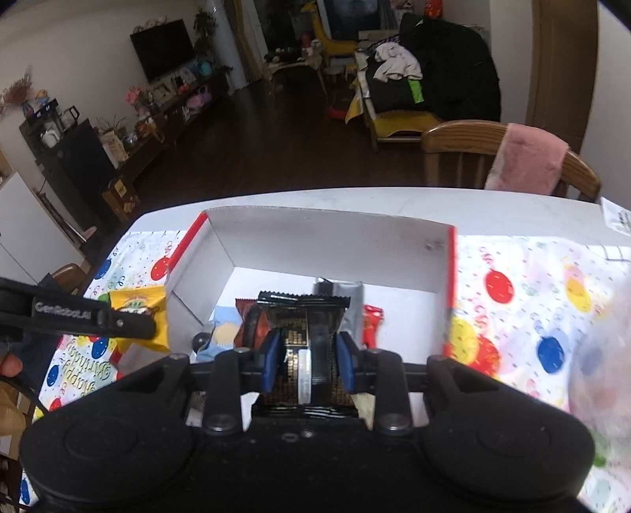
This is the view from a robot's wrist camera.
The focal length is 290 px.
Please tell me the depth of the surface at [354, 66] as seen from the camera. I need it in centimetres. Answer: The camera sees the surface at [354, 66] at a depth of 301.8cm.
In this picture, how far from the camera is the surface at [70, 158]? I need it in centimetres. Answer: Seen from the camera, the surface at [70, 158] lies at a depth of 150.1cm.
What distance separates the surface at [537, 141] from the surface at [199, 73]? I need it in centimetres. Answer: Taking depth into account, the surface at [537, 141] and the surface at [199, 73] are 422.0cm apart.
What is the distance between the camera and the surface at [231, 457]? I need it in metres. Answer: From where the picture was taken, the surface at [231, 457] is about 0.046m away.
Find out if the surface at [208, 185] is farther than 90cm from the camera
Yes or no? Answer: Yes.
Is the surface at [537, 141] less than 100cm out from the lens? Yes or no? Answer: Yes.
